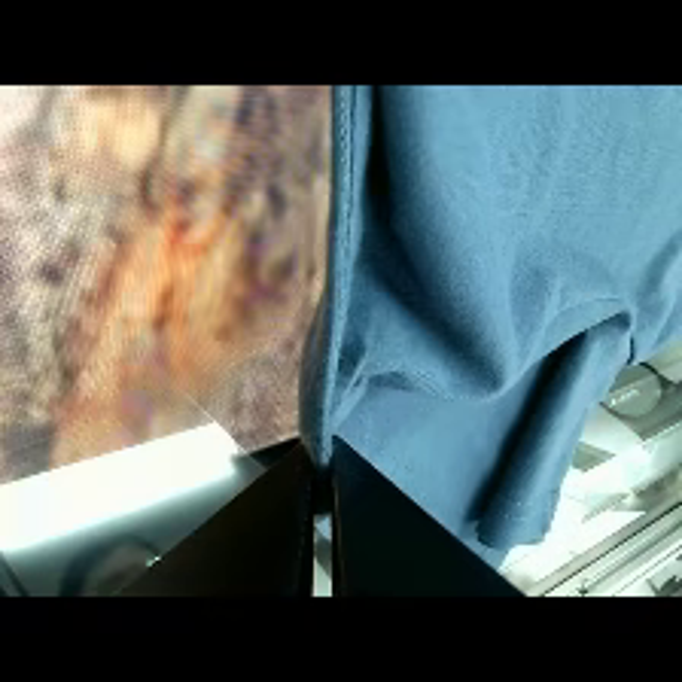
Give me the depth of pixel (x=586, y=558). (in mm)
406 millimeters
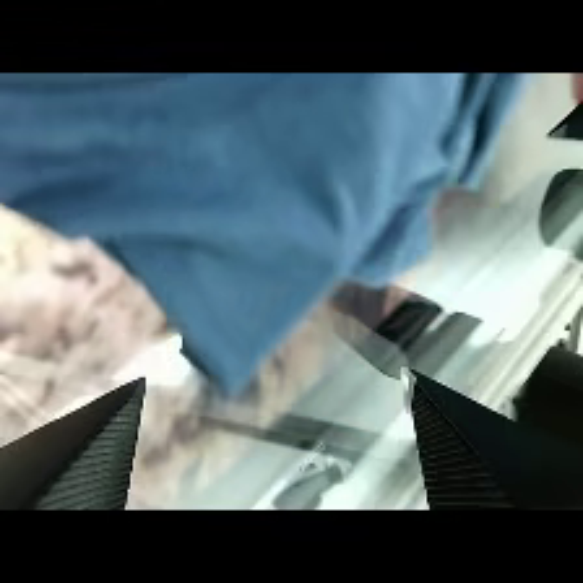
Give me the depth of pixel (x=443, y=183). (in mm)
378 millimeters
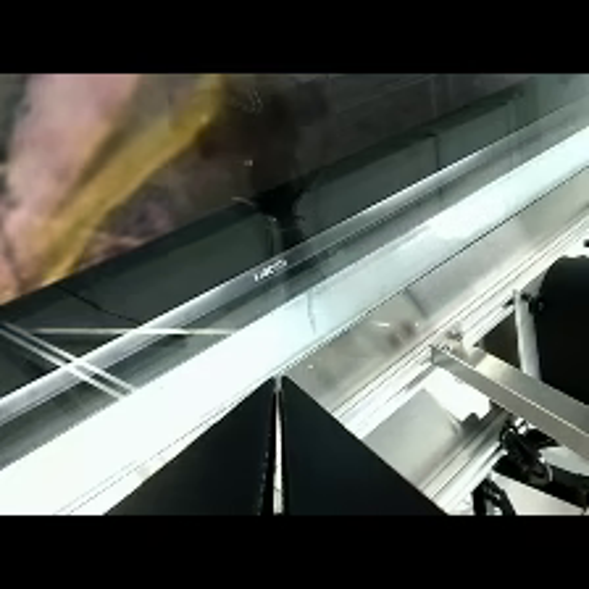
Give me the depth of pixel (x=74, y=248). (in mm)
306 millimeters
